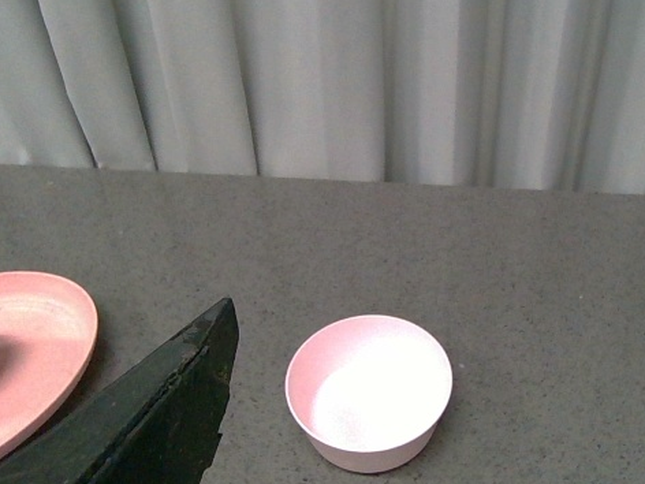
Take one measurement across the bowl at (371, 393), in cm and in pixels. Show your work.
Real size ≈ 12.0 cm
Edges: (328, 461), (402, 320)
Size in pixels = sqrt((402 - 328)^2 + (461 - 320)^2) = 159 px
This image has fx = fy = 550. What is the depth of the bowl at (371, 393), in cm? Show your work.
Depth = focal length * real size / size in pixels = 550 * 12.0 / 159 = 41.5 cm
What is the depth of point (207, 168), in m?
0.74
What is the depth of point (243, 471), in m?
0.38
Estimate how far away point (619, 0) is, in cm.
64.1
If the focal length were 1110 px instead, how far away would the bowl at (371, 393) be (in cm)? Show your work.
Depth = focal length * real size / size in pixels = 1110 * 12.0 / 159 = 83.8 cm
